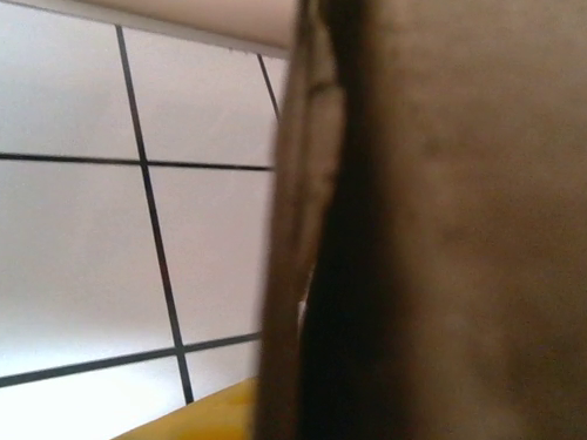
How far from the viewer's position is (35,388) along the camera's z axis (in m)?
0.172

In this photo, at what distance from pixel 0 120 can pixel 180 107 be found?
96mm

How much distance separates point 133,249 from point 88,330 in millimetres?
44

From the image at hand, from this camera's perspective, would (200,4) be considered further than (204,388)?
Yes

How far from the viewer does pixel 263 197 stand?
0.277 m

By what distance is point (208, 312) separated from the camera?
0.224 metres

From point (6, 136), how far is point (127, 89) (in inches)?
2.84

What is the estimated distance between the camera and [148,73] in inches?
10.79

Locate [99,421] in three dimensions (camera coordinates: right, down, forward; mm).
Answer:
(-77, 80, 178)

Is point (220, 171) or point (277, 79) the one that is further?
point (277, 79)

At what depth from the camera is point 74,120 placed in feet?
0.768

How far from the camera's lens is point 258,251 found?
258 millimetres

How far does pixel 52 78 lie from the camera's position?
23.8cm

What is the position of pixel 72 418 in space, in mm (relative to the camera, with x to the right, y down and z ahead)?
(-86, 77, 174)

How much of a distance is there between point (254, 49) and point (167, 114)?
0.335 ft

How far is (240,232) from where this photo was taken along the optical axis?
256 millimetres

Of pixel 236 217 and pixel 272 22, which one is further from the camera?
pixel 272 22
